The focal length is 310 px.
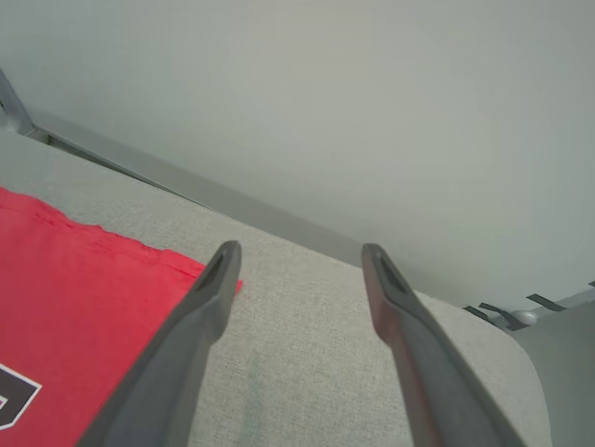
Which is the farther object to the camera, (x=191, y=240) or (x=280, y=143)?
(x=280, y=143)

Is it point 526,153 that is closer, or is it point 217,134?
point 526,153

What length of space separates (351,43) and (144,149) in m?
0.436

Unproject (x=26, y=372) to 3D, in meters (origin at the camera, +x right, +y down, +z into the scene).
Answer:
(-0.209, 0.115, 0.222)

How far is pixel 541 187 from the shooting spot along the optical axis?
1.079 feet

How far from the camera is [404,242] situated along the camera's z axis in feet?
1.564

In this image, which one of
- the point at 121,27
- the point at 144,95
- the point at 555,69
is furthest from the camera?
the point at 144,95

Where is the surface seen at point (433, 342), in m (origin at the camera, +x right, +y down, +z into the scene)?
(0.031, 0.027, 0.070)

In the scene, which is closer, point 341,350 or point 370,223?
point 341,350

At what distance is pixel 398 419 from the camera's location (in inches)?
11.23

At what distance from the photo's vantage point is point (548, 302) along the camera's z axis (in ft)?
1.494

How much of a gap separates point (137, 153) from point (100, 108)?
0.317ft

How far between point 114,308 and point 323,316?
19.8 cm

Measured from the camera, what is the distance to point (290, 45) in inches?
12.63

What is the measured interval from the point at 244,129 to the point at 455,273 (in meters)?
0.390

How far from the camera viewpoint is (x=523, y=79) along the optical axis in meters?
0.263

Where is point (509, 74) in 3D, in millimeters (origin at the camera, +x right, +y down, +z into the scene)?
(185, -129, 265)

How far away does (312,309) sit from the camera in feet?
1.055

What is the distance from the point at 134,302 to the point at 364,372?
0.228 metres

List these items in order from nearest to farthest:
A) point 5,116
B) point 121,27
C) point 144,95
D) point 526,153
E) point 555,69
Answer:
1. point 555,69
2. point 526,153
3. point 121,27
4. point 144,95
5. point 5,116

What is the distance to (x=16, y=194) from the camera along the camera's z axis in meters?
0.303

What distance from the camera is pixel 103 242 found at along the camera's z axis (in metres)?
0.299

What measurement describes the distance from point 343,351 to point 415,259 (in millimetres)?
248
